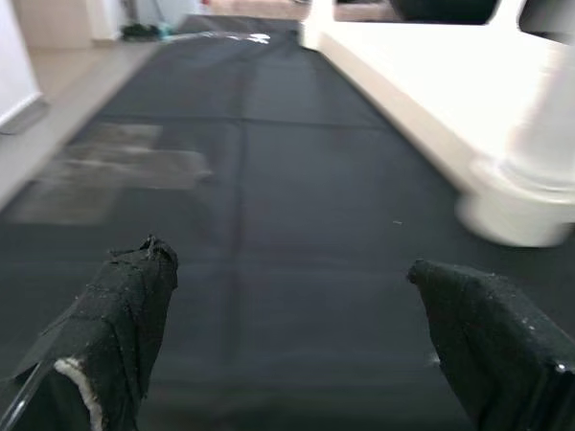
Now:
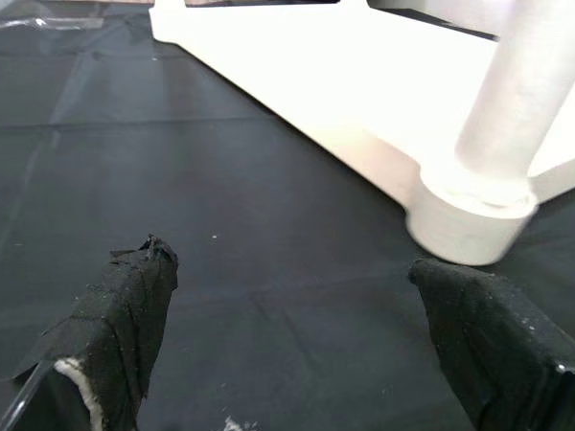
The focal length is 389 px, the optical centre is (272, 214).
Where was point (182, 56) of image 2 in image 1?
[334, 69]
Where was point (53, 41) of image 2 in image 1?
[224, 50]
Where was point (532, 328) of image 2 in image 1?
on the gripper
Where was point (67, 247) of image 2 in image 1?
[278, 211]
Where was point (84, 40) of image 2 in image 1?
[249, 51]
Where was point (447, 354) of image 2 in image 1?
on the gripper
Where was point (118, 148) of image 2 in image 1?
[298, 142]
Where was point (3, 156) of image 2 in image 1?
[214, 139]
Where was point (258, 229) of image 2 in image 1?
[427, 219]
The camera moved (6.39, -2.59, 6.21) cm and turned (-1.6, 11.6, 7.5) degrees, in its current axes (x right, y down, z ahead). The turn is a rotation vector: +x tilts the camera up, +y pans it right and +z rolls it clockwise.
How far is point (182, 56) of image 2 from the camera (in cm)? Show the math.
Same point in image 1: (334, 69)
Lens distortion: small
Without the rotation = (334, 69) rotated by (1.6, -11.6, -7.5) degrees = (235, 56)
Parallax in x = 235 - 182 = 53 px
Pixels from centre = 235 - 272 = -37 px
Depth = (focal length * move right - pixels from centre * move ahead) / parallax = (389 * 6.39 - (-37) * 6.21) / 53 = (2485.71 - (-229.77)) / 53 = 2715.48 / 53 = 51.2 cm
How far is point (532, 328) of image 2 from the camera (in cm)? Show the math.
Same point in image 1: it moves with the camera, so can't triangulate
Estimated depth ~ 6.6 cm
